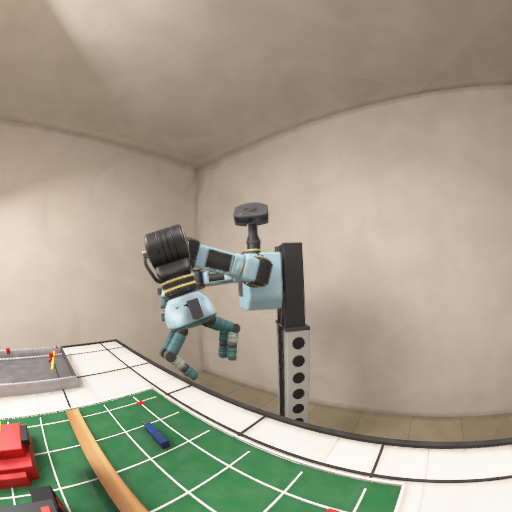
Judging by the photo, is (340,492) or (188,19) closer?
(340,492)

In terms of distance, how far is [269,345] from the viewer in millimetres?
2072

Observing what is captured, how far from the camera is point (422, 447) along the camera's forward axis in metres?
0.282

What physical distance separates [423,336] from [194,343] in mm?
2269

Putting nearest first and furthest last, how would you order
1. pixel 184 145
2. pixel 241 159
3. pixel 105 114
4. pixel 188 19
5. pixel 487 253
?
pixel 188 19 < pixel 487 253 < pixel 105 114 < pixel 184 145 < pixel 241 159

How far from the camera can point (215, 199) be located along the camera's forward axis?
8.431ft

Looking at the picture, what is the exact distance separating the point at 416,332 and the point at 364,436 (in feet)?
4.274

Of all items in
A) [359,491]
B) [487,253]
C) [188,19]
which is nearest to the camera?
[359,491]

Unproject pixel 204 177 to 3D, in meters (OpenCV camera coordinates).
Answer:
(-0.612, -0.933, 2.712)

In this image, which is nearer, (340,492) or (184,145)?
(340,492)

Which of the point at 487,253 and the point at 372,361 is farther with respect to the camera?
the point at 372,361

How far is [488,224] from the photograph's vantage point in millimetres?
1037

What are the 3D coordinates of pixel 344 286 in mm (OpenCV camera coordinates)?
(654, 225, 1686)

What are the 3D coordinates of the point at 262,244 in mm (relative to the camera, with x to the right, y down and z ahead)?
(58, -103, 2159)

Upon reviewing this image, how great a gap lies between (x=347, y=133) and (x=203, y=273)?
1.540 metres

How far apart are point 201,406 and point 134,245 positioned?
1896 mm

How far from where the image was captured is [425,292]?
131.7cm

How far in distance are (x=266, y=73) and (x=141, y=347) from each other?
2.524m

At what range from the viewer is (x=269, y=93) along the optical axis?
150.0cm

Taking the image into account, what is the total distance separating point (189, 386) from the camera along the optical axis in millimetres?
690

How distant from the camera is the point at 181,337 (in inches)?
13.55

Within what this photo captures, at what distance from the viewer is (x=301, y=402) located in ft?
3.123

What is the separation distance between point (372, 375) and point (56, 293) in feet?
8.343
